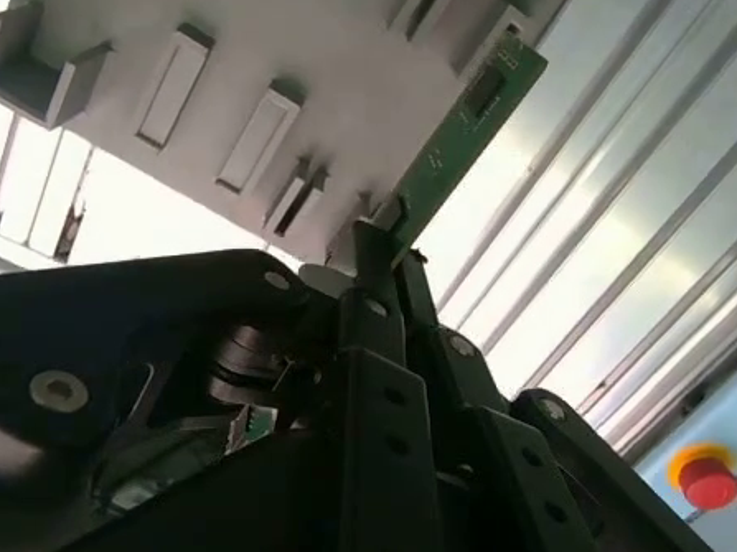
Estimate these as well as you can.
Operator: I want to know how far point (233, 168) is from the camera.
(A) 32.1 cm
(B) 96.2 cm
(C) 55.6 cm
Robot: A
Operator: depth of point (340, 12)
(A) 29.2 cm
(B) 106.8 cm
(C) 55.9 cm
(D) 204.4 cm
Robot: A
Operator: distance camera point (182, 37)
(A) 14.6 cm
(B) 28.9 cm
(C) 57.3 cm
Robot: B
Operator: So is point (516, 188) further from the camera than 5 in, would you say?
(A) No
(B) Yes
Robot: B
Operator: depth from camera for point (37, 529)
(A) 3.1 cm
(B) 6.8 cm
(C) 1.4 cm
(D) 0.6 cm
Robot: B
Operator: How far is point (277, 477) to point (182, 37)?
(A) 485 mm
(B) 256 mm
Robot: B
